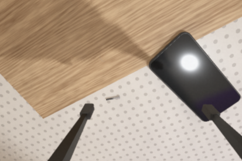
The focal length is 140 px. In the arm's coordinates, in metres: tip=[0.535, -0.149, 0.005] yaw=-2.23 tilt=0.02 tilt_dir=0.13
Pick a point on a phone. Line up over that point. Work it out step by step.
Phone: at (193, 75)
Where the gripper would land: (143, 76)
Gap right in the image ≈ 0.072 m
Gap up in the image ≈ 0.005 m
Image right, in the arm's axes = (cos(yaw), sin(yaw)) = (cos(-2.23), sin(-2.23)) = (-0.612, -0.790)
Image up, in the arm's axes = (-sin(yaw), cos(yaw)) = (0.790, -0.612)
Move = gap right × image right + gap up × image up = 0.072 × (-0.612, -0.790) + 0.005 × (0.790, -0.612) = (-0.040, -0.060) m
New position = tip + move = (0.535, -0.149) + (-0.040, -0.060) = (0.495, -0.209) m
Distance to move = √((-0.040)² + (-0.060)²) = 0.072 m
Lined up already (within 0.02 m)? 0.072 ≥ 0.02, so no
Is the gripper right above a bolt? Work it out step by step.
Bolt: at (114, 98)
Where the gripper would land: (143, 76)
Gap right in the image ≈ -0.044 m
Gap up in the image ≈ -0.036 m
Image right, in the arm's axes = (cos(yaw), sin(yaw)) = (cos(-2.23), sin(-2.23)) = (-0.612, -0.790)
Image up, in the arm's axes = (-sin(yaw), cos(yaw)) = (0.790, -0.612)
Move = gap right × image right + gap up × image up = -0.044 × (-0.612, -0.790) + (-0.036) × (0.790, -0.612) = (-0.002, 0.057) m
New position = tip + move = (0.535, -0.149) + (-0.002, 0.057) = (0.533, -0.092) m
Distance to move = √((-0.002)² + 0.057²) = 0.057 m
Lined up (within 0.02 m)? 0.057 ≥ 0.02, so no
